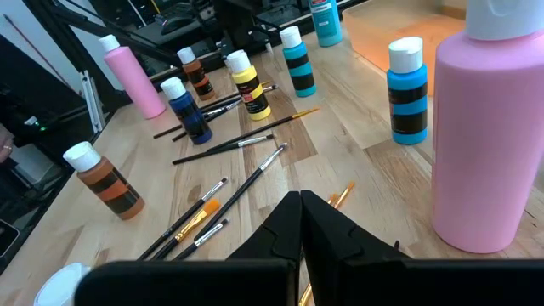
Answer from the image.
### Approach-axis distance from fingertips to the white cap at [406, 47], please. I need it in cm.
Roughly 15.0 cm.

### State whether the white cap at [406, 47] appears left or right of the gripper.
Right.

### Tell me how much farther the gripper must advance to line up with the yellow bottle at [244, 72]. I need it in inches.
Roughly 11.2 in.

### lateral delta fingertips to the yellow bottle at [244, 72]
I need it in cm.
5.5 cm to the left.

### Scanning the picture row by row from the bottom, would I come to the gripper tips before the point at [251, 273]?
No.

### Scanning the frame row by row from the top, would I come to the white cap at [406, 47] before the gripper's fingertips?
Yes.

